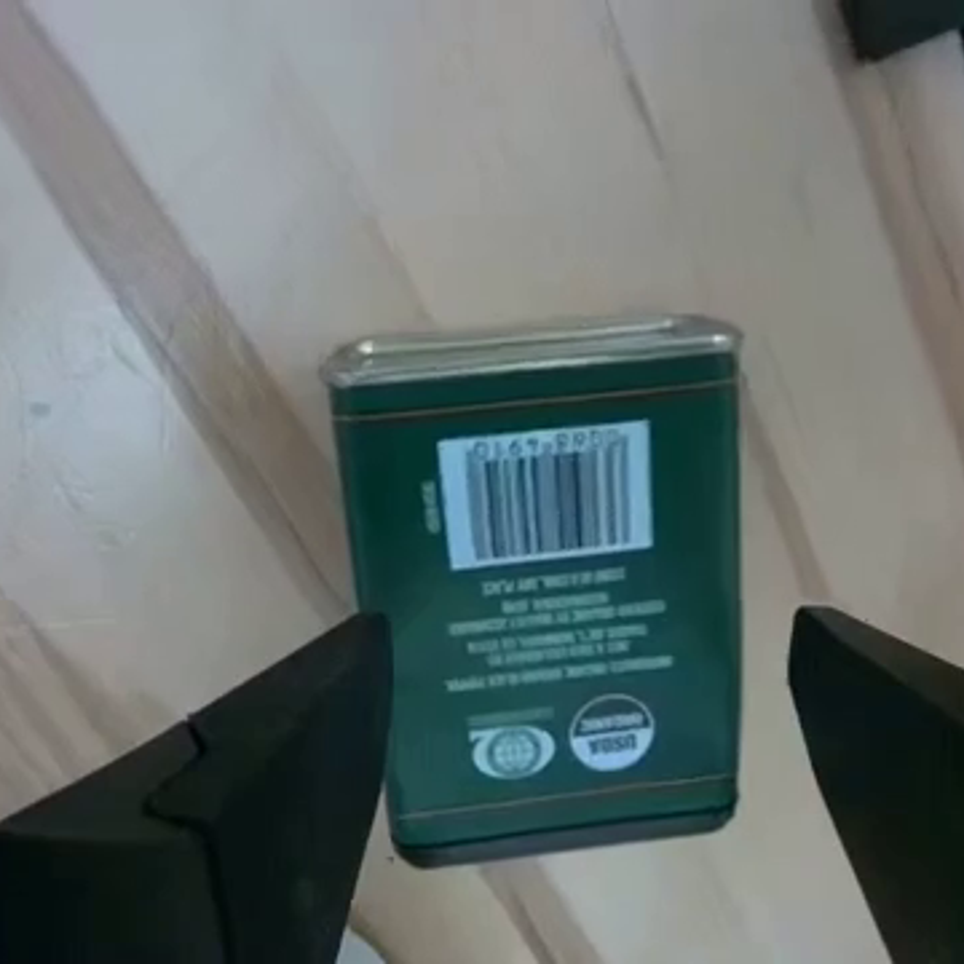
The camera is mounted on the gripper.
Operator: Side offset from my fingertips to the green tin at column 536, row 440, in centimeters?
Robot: left: 0.9 centimeters
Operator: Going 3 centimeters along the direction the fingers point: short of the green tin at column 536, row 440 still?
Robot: no
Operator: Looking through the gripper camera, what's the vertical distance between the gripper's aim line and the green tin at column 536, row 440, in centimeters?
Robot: up: 2.2 centimeters
